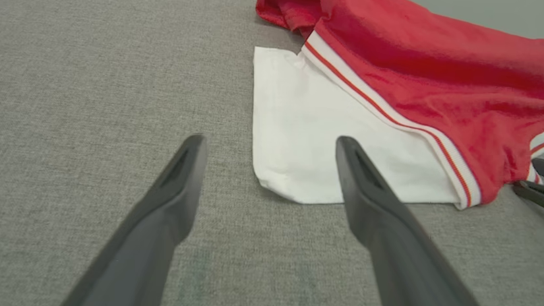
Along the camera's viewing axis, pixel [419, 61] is 23 cm out.
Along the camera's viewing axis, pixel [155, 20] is 25 cm out.
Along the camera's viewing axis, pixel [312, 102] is 22 cm out.
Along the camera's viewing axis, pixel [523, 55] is 24 cm out.
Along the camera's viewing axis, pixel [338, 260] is 16 cm out.
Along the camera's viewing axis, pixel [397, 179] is 19 cm out.
